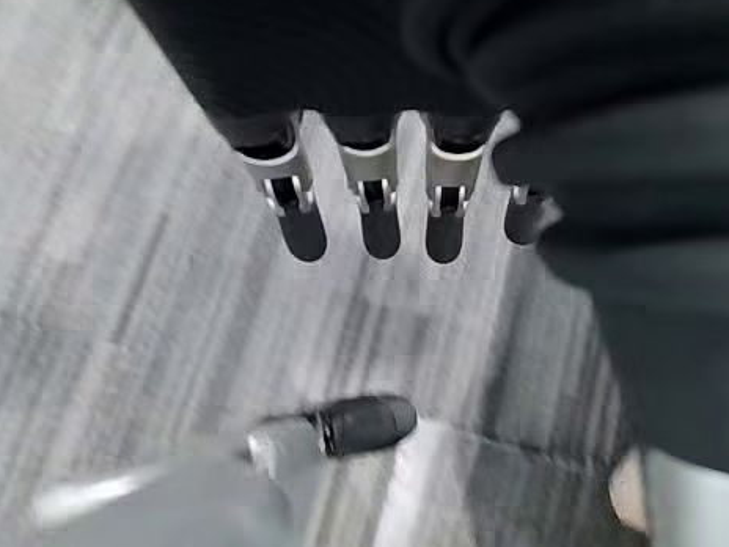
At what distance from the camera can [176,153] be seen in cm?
56.8

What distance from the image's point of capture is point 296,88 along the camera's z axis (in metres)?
0.08

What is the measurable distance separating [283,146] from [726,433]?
0.11 metres

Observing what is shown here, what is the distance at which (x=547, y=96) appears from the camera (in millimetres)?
59

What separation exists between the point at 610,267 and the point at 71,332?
0.58 meters

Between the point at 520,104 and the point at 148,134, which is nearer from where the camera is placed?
the point at 520,104

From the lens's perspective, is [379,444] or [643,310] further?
[379,444]

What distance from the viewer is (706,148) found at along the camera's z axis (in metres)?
0.05

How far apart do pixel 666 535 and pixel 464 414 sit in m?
0.49

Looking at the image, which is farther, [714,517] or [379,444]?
[379,444]

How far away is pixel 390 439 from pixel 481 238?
0.26 metres

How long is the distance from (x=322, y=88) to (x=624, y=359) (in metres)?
0.06

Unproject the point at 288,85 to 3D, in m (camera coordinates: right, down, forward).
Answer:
(-0.012, -0.031, 0.083)

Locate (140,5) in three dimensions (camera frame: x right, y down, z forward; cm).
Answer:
(-3.1, -3.8, 7.3)

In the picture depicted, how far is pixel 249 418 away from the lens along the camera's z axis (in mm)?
519

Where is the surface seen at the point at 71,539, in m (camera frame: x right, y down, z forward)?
(-0.103, 0.094, 0.174)

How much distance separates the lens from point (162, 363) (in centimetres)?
52.2

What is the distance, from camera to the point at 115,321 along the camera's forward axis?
0.53 metres

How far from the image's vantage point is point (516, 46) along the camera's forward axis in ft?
0.18

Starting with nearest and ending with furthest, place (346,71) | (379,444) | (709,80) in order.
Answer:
(709,80), (346,71), (379,444)

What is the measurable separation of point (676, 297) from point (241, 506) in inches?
9.48

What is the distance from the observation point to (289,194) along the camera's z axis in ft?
0.49

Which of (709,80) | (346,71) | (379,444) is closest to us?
(709,80)
